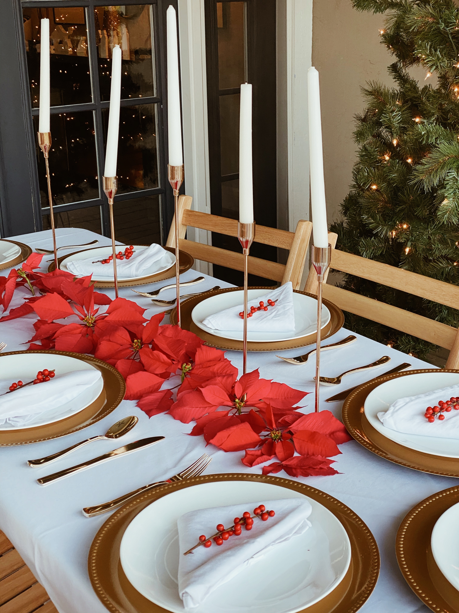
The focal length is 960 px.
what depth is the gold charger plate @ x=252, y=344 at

170.4 cm.

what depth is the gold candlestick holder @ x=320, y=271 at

137.8 cm.

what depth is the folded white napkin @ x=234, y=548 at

113.8 cm.

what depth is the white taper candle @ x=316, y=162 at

128.6 cm.

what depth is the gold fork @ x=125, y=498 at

128.2 cm.

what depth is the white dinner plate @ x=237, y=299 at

193.9 cm.

